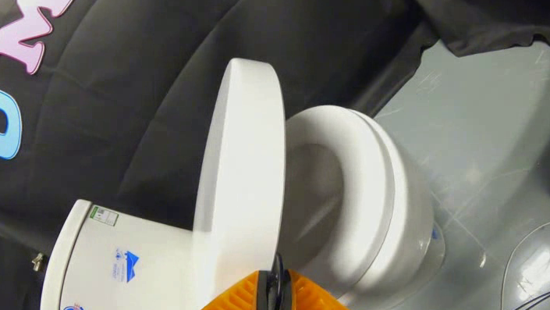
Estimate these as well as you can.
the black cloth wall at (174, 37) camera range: 58.3 cm
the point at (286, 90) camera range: 78.6 cm
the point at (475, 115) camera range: 55.2 cm
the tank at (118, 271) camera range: 38.8 cm
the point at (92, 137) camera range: 63.3 cm
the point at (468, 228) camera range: 45.1 cm
